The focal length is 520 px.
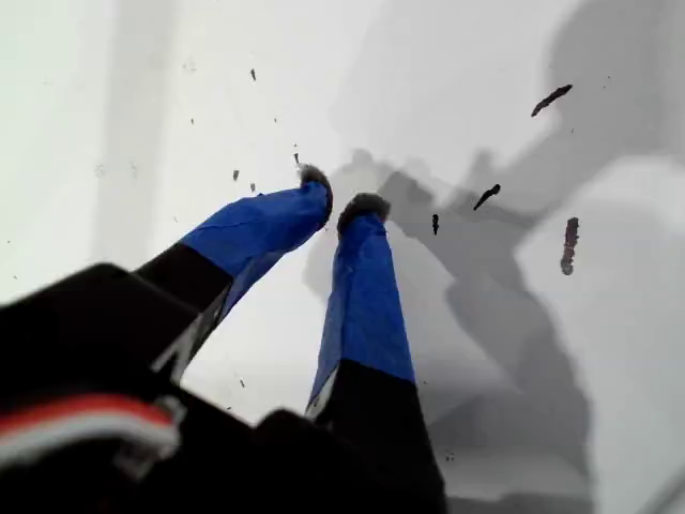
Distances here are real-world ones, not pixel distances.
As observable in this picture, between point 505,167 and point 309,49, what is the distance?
0.074 metres

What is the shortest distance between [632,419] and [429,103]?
0.111 metres

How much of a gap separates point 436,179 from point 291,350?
0.307 ft

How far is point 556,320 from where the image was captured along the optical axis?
158 millimetres

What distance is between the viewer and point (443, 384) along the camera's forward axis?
0.602ft

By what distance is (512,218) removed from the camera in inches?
6.14

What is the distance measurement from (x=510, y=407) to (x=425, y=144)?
90 mm

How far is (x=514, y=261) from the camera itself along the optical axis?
0.159 metres

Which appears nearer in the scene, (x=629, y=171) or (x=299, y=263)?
(x=629, y=171)

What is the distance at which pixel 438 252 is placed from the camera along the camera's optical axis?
0.559 feet

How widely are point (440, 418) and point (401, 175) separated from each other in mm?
87

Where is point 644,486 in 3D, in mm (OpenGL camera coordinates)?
(92, -69, -159)

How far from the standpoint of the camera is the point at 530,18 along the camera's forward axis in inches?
5.50

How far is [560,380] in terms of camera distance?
163mm

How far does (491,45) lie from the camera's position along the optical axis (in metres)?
0.146

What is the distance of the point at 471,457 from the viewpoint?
0.610ft

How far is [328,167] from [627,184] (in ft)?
0.299

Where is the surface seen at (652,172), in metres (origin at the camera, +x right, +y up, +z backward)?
(0.080, 0.022, -0.136)

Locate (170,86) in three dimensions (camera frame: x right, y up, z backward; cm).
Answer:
(-6.6, 6.7, -20.6)
